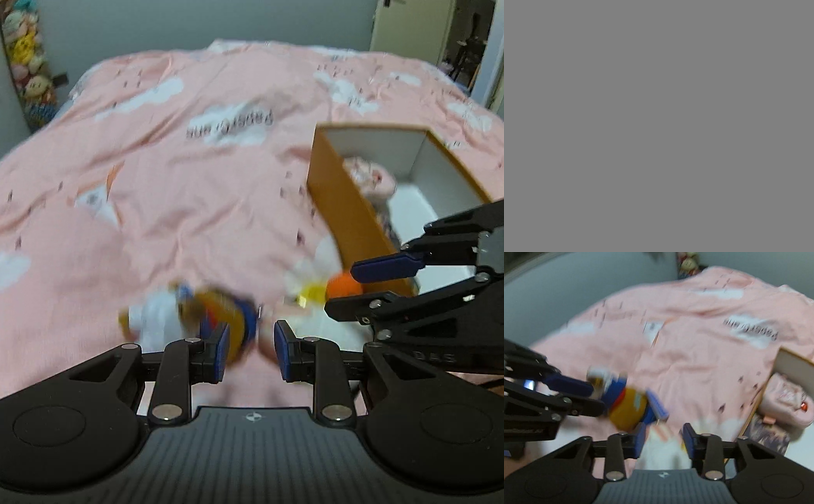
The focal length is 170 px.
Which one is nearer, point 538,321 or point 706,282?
point 706,282

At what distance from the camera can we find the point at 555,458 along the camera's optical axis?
63 millimetres

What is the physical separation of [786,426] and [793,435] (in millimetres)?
26

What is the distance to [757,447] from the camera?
0.07m

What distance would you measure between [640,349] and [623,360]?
0.195 ft

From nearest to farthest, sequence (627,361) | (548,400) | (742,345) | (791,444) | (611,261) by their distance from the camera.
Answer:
(548,400) < (791,444) < (627,361) < (742,345) < (611,261)

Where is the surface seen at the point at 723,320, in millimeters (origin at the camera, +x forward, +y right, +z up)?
(484, 199, 184)

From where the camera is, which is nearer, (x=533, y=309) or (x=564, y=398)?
(x=564, y=398)

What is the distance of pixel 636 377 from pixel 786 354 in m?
0.31

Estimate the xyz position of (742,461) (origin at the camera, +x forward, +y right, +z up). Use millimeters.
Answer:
(64, 38, -38)

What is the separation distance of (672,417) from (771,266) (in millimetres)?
1923

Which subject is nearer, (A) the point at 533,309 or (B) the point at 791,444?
(B) the point at 791,444

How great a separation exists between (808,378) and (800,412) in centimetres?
7.0

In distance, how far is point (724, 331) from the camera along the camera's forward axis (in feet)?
1.49

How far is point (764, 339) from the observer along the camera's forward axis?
0.41m

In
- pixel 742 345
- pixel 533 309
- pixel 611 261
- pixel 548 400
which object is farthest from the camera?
pixel 611 261

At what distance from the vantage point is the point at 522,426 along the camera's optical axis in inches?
3.10

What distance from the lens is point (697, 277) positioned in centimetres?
68.7

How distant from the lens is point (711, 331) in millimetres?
445

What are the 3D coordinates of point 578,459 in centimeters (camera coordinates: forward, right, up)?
(6.3, -3.7, -3.6)

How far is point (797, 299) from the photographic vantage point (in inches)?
15.96

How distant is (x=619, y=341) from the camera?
0.37 metres

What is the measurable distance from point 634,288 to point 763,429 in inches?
24.79
